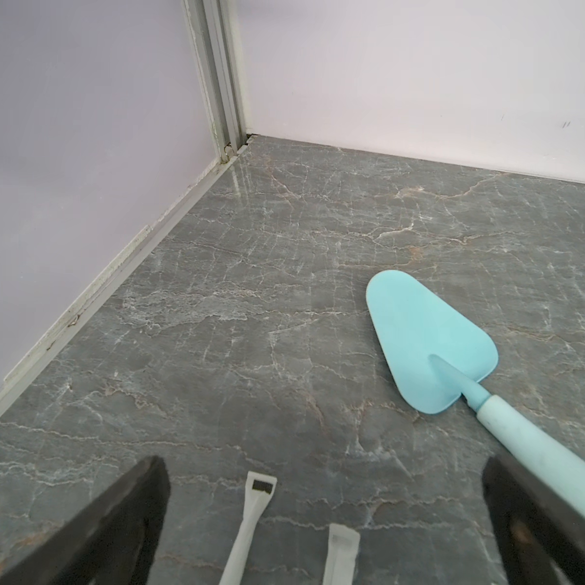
Question: how much further does the gripper need to advance to be level with the light-blue trowel
Answer: 10.9 cm

Question: Which way is the light-blue trowel from the gripper, left or right?
Answer: right

